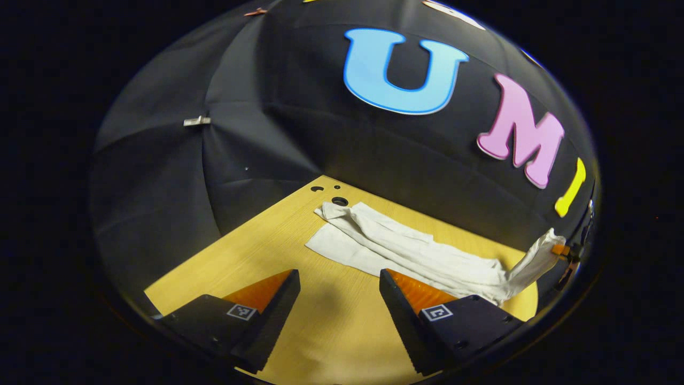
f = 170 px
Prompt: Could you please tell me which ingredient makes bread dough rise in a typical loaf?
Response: Yeast

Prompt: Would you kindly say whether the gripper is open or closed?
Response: The gripper is open, with its two fingers apart.

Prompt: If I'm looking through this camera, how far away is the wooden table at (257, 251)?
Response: 310 mm, roughly.

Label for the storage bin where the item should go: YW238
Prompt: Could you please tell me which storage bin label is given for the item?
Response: The storage bin label is YW238.

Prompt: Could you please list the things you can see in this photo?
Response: I can see a white cloth on a wooden table, a black backdrop with the colourful letters U, M and I, and two black and orange gripper fingers.

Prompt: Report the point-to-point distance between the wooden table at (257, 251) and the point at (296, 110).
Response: About 495 mm, straight-line.

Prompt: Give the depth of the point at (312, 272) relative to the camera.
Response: Roughly 300 mm from the viewpoint.

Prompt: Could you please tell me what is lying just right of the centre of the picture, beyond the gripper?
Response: It is a crumpled white cloth.

